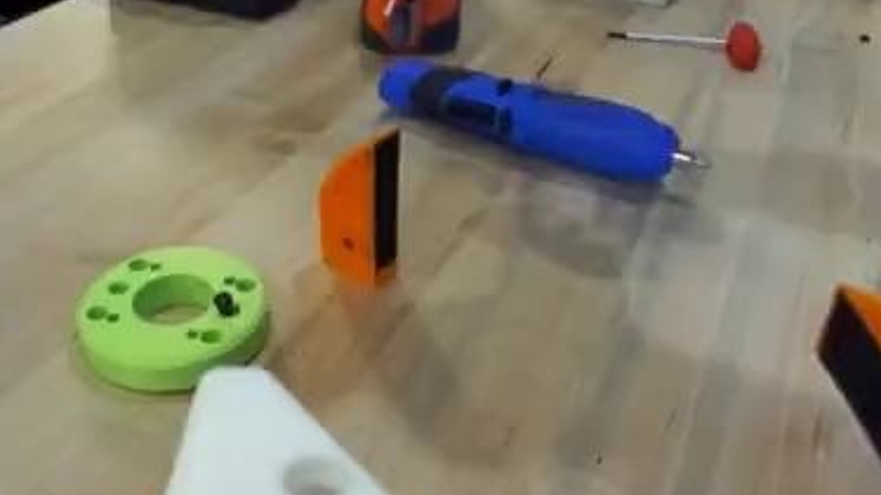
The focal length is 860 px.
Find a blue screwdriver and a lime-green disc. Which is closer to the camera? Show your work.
Blue screwdriver: pixel (583, 133), depth ≈ 53.3 cm
Lime-green disc: pixel (175, 314), depth ≈ 42.6 cm
Comparison: 42.6 < 53.3
Closer: lime-green disc
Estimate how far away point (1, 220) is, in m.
0.49
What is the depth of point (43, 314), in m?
0.43
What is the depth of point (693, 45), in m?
0.74
